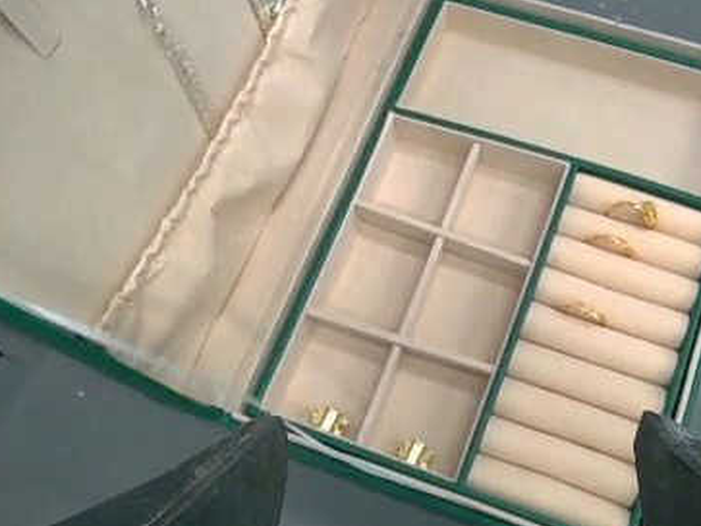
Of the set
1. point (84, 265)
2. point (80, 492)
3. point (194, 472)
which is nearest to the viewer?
point (194, 472)

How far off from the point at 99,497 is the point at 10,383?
0.249ft

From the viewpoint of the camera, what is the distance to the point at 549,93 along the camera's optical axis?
0.352 m

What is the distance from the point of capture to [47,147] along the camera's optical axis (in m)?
0.231

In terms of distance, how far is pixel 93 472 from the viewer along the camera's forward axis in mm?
362

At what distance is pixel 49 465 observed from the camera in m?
0.367

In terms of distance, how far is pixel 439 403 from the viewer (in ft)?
0.998

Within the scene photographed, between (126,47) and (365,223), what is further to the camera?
(365,223)

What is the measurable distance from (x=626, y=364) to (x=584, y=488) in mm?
52

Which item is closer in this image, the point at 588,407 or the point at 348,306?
the point at 588,407

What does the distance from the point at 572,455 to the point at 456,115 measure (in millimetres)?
165

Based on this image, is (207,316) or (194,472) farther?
(207,316)

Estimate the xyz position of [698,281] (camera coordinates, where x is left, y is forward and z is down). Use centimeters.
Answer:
(-14.1, 29.2, 0.7)

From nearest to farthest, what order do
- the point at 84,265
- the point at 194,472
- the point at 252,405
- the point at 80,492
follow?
the point at 194,472 → the point at 84,265 → the point at 252,405 → the point at 80,492

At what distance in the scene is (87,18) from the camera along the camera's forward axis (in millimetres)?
242

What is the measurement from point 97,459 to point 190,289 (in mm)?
131

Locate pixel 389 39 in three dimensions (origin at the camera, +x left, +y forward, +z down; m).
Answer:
(-0.019, 0.359, -0.102)

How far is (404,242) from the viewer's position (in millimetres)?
339

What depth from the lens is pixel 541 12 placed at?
0.347 m

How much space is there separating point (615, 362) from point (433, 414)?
0.249 ft

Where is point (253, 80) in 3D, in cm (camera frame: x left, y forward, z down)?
(3.6, 30.3, -6.9)

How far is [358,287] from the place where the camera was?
1.095ft

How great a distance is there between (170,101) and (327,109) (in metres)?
0.083
